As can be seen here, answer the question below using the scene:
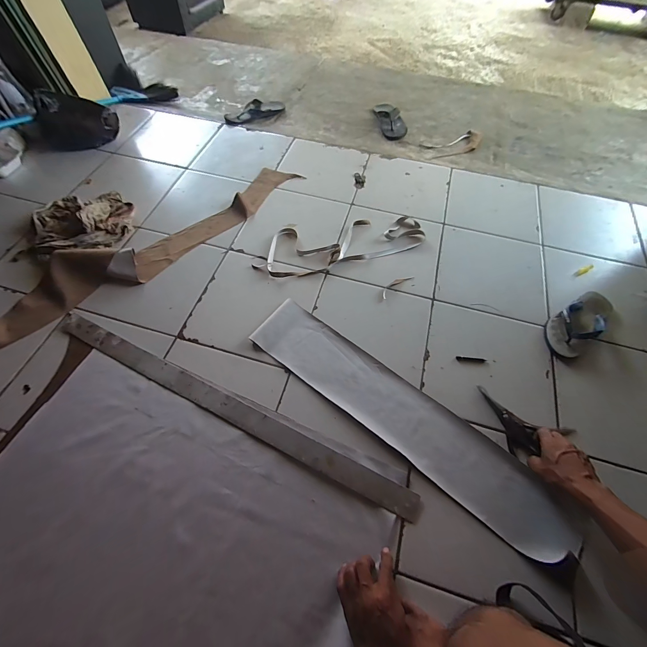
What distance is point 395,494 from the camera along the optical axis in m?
0.572

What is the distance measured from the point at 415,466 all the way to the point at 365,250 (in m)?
0.577

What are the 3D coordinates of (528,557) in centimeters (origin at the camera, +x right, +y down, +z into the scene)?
(35.8, 40.8, 51.9)

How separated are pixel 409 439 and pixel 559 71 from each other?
255.1 centimetres

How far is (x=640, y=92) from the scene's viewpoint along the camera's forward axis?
1.781 metres

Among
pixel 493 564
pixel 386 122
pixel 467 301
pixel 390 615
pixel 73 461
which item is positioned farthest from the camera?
pixel 386 122

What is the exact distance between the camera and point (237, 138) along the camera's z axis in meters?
1.117

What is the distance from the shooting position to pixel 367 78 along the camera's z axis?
1.400 meters

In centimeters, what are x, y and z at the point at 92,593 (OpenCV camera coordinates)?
(-37.6, 43.9, 48.3)

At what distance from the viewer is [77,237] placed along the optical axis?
32.87 inches

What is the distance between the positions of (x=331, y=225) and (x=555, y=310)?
65.8 centimetres

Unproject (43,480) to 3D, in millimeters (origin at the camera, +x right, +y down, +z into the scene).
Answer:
(-527, 295, 559)

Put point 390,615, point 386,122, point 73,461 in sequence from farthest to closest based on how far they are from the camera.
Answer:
1. point 386,122
2. point 73,461
3. point 390,615

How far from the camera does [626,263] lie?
0.865 meters

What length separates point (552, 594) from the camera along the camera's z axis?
49.2 cm

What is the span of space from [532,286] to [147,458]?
3.401 ft

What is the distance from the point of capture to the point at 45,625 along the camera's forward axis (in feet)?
1.505

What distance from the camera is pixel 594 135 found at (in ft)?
4.171

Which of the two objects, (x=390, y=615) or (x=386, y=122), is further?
(x=386, y=122)

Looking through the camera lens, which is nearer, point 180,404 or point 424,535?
point 424,535

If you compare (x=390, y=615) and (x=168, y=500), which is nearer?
(x=390, y=615)

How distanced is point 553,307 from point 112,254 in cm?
119.5

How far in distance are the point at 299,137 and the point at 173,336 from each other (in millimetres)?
882
